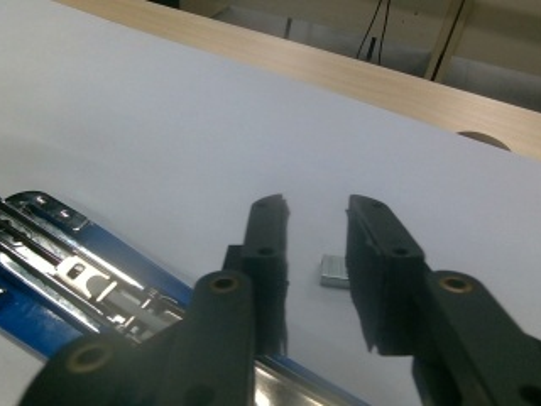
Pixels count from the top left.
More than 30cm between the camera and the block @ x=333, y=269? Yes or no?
no
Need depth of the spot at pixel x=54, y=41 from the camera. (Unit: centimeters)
roughly 32.4cm
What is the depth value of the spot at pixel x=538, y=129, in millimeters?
roughly 293mm
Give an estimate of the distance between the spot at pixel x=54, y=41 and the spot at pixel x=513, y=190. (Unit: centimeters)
roughly 37.7cm
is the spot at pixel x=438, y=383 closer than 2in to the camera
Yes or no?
no
